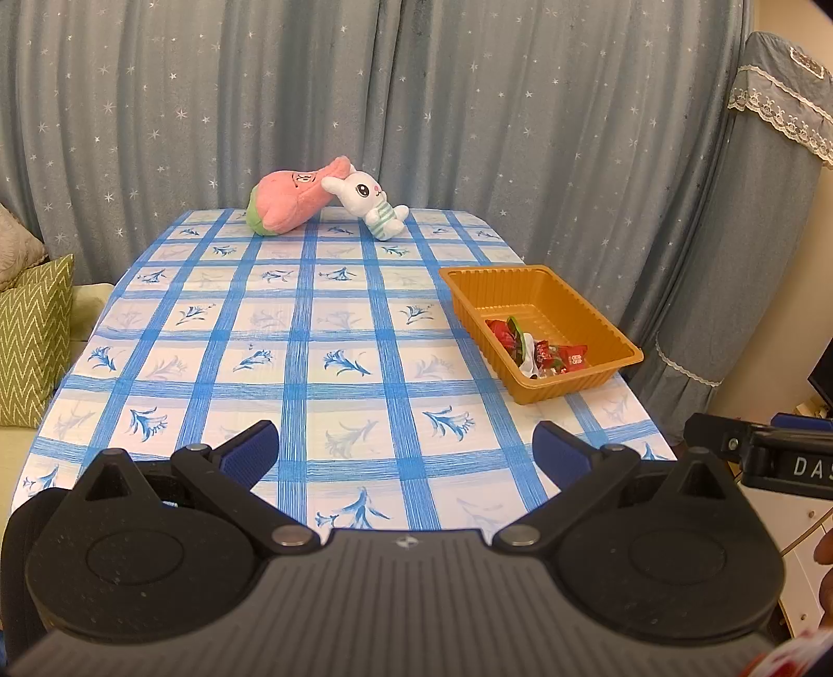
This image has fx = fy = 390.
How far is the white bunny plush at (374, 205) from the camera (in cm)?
79.5
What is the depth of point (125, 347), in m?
0.448
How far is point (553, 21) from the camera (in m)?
0.744
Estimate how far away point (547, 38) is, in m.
0.780
